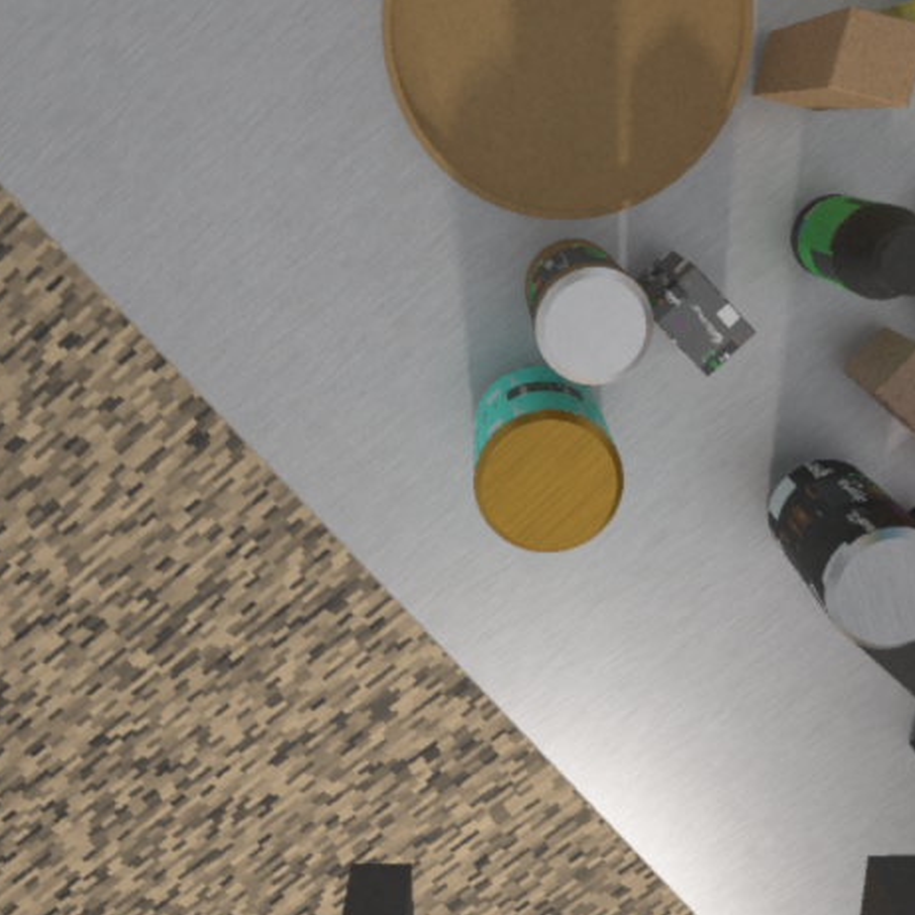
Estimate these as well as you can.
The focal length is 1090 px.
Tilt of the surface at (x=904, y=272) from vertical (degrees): 90
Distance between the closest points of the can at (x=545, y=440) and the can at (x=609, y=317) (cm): 2.0
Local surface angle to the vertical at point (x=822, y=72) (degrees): 1
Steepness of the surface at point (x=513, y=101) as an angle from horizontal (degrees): 0
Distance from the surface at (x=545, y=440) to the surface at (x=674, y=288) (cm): 9.9
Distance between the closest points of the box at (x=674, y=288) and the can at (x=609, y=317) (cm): 0.4
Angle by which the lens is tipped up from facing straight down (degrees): 17
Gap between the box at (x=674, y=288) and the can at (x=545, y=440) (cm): 5.3
